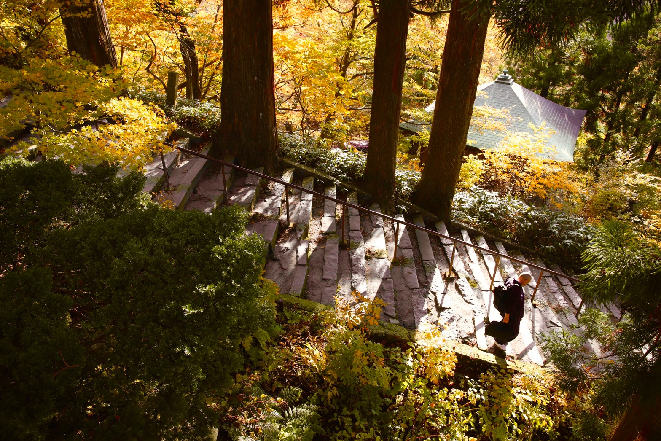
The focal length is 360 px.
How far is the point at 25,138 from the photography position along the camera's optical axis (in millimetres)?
5270

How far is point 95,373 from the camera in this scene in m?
1.96

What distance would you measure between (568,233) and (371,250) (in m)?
5.10

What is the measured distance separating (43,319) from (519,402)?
3.91 metres

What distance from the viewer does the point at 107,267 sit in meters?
2.32

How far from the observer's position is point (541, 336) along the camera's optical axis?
176 inches

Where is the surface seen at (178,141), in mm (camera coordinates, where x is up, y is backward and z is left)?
(1387, -6289, 2674)

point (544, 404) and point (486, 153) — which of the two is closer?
point (544, 404)

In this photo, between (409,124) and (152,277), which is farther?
(409,124)

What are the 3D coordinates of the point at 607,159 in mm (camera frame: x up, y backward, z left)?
(2323, -13766, -10645)

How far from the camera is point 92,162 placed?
3607 mm

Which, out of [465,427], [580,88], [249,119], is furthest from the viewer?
[580,88]

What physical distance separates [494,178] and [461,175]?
1817 millimetres

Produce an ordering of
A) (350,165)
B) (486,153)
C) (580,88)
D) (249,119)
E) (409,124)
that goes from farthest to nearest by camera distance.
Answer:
(580,88) > (409,124) > (486,153) > (350,165) > (249,119)

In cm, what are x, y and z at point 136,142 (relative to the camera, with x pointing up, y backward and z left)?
(86, -394, 213)

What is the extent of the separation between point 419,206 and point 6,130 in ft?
21.6

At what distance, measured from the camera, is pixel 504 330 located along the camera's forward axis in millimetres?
4578

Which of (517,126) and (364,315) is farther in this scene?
(517,126)

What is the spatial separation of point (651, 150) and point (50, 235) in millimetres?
21539

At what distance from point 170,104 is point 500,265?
723cm

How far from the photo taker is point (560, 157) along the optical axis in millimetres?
13070

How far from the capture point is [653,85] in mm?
14688

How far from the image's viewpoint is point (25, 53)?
461 cm
